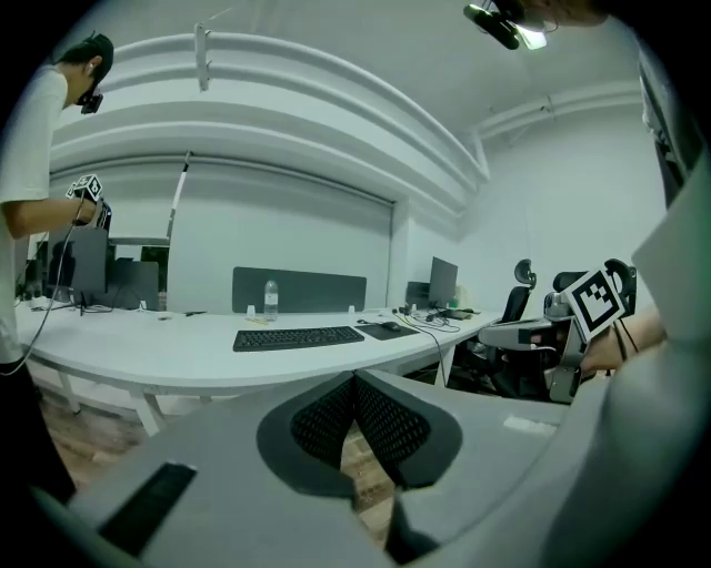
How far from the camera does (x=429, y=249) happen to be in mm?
1591

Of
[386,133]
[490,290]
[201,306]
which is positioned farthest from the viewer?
[490,290]

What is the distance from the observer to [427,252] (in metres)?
1.571

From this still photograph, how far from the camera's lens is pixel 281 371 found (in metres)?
0.349

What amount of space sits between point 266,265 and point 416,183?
153.6 centimetres

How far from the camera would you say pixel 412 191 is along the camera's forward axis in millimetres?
1424

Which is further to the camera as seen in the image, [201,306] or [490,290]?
[490,290]

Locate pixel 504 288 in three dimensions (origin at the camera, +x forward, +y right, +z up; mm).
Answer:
(1471, 1613, -56)

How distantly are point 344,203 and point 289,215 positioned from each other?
475 millimetres

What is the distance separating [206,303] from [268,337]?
776 millimetres

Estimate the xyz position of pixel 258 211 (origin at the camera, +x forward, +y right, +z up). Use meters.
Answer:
(0.993, -0.665, 0.495)

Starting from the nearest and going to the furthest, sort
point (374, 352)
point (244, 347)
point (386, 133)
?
point (244, 347), point (374, 352), point (386, 133)

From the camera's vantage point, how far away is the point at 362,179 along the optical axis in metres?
1.211

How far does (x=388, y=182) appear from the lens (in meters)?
1.280

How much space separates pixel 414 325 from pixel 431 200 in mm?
1386

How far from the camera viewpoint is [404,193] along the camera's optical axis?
138.4 cm

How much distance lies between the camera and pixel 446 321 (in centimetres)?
100.0

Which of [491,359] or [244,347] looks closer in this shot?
[244,347]

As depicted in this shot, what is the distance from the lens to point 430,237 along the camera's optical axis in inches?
62.96

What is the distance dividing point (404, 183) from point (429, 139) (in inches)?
24.47

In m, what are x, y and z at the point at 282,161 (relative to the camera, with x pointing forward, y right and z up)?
(0.971, -0.518, 0.867)

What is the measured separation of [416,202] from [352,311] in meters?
1.193

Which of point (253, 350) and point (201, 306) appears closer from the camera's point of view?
point (253, 350)
